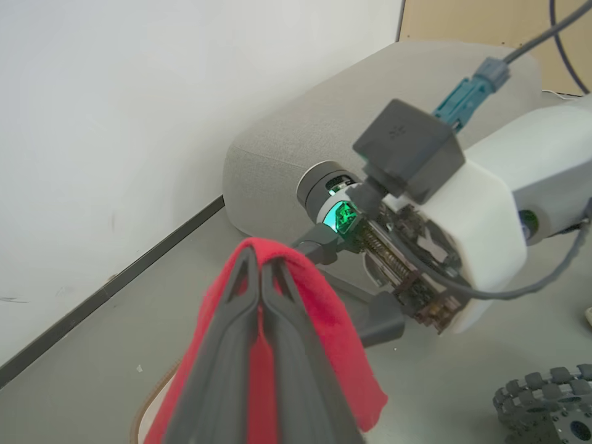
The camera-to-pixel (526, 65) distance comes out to 98 centimeters.
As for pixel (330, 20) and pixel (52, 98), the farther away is pixel (330, 20).
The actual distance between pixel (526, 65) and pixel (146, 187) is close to 122 centimeters.
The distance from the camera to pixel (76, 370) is 61 centimeters.
